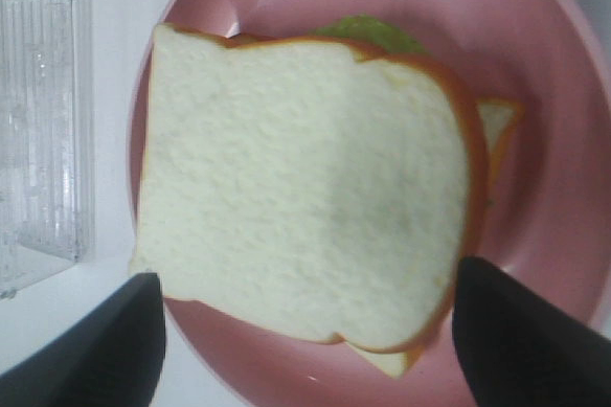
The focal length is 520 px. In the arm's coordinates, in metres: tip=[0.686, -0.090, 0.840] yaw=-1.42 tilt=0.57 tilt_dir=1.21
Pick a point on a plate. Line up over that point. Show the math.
Plate: pixel (485, 8)
Spot straight below the gripper: (367, 258)
Offset right in the image: about 0.024 m
Offset up in the image: about 0.079 m
Image right, in the arm's axes = (cos(yaw), sin(yaw)) = (cos(-1.42), sin(-1.42)) = (0.150, -0.989)
Image up, in the arm's axes = (-sin(yaw), cos(yaw)) = (0.989, 0.150)
Move = offset right * image right + offset up * image up = 0.024 * (0.150, -0.989) + 0.079 * (0.989, 0.150) = (0.082, -0.012) m
New position = tip + move = (0.686, -0.090) + (0.082, -0.012) = (0.768, -0.102) m
Distance to move = sqrt(0.082^2 + (-0.012)^2) = 0.083 m
Lined up already (within 0.02 m)? 0.083 >= 0.02, so no
